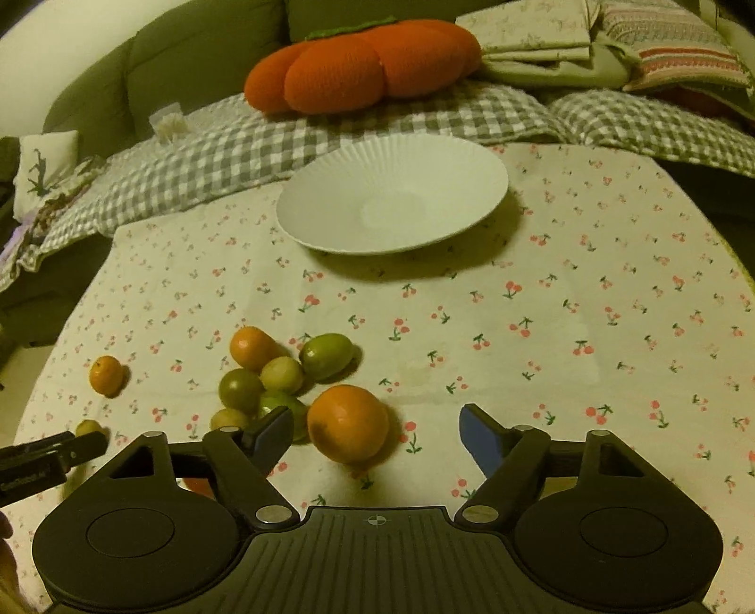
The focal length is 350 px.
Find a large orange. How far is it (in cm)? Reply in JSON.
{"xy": [348, 422], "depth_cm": 16.7}
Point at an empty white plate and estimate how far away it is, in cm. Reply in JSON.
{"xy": [391, 201], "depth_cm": 33.1}
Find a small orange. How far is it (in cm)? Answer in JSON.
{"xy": [252, 348], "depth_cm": 21.4}
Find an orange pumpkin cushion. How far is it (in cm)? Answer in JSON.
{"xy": [363, 65], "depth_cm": 33.1}
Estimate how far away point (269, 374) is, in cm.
20.7
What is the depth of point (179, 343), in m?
0.272
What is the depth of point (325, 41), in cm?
35.4
